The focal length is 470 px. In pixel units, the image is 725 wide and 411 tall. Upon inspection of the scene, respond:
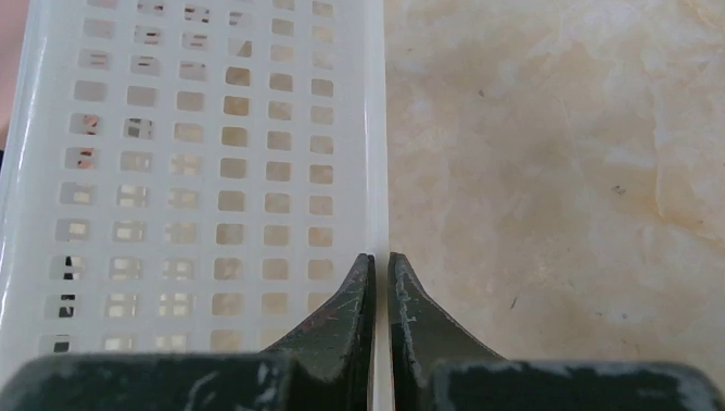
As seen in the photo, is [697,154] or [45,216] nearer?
[45,216]

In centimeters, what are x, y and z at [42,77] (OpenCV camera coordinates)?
(-9.9, -4.0, 15.2)

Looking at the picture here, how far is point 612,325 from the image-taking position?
0.233 meters

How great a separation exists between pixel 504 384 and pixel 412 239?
0.263 metres

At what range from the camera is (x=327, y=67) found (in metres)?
0.189

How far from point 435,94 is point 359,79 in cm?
12.7

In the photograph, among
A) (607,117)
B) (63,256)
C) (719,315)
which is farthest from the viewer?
(607,117)

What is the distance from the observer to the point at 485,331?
26.4cm

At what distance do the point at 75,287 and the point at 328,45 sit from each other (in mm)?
124

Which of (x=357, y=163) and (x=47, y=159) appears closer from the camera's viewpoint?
(x=47, y=159)

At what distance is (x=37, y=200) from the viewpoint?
0.150 metres

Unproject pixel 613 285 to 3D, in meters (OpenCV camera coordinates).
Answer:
(0.131, 0.042, 0.236)

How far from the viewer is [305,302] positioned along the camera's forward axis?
0.545 feet

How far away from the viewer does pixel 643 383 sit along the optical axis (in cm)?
3.2

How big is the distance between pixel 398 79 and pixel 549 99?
0.337ft

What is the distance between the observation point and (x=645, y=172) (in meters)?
0.238

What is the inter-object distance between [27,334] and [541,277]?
0.225 meters

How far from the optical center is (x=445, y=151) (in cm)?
29.5

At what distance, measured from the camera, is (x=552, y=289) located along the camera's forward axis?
9.84 inches

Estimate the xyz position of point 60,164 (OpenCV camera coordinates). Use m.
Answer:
(-0.094, -0.013, 0.152)

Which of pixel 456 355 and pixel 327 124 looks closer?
pixel 456 355

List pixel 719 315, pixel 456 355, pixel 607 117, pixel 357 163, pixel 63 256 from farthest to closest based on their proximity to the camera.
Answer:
pixel 607 117 > pixel 719 315 > pixel 357 163 > pixel 63 256 > pixel 456 355

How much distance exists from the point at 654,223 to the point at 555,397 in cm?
24.3
